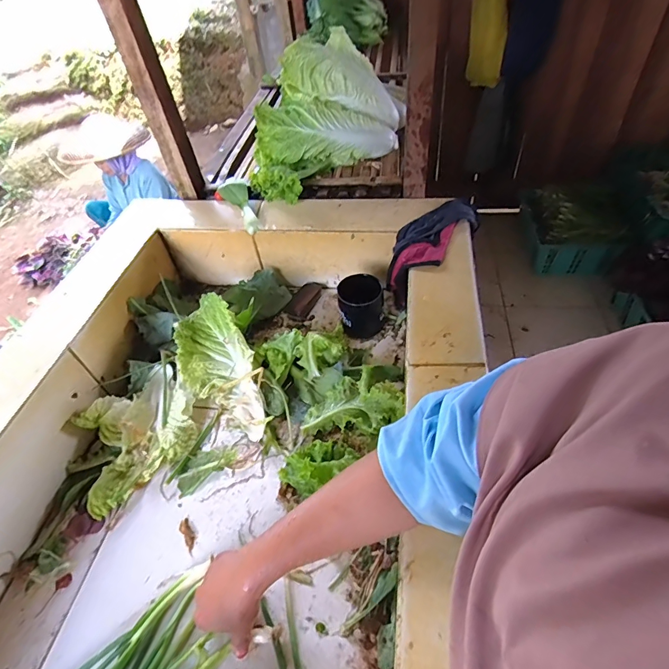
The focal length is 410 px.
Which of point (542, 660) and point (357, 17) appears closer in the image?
point (542, 660)

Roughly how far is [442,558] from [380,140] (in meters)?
0.749

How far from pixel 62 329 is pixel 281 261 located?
0.387m

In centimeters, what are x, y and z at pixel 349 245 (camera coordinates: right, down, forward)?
(2.8, -16.4, 75.3)

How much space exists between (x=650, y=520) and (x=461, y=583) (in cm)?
13.3

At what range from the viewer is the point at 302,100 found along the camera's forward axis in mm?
813

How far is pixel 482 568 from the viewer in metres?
0.242

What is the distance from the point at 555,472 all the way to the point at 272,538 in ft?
0.939

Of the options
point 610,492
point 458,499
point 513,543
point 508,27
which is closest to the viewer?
point 610,492

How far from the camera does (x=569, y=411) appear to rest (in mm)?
227

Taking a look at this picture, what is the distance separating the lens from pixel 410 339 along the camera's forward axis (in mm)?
552

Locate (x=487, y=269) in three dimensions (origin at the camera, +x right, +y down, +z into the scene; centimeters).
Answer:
(66.3, -28.3, 175.9)

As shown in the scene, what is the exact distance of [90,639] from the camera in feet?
1.549

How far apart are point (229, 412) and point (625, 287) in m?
1.540

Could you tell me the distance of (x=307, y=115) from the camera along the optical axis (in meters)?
0.782

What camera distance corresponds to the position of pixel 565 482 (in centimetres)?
20.7

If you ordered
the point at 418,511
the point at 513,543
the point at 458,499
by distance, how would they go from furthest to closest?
1. the point at 418,511
2. the point at 458,499
3. the point at 513,543

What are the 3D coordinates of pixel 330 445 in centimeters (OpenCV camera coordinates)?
(-0.6, 16.1, 58.9)

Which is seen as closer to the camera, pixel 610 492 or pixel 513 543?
pixel 610 492

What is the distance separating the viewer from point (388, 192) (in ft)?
2.540

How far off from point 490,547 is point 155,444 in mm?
534

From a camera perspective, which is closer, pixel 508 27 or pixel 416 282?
pixel 416 282

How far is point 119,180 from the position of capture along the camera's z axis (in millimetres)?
1887
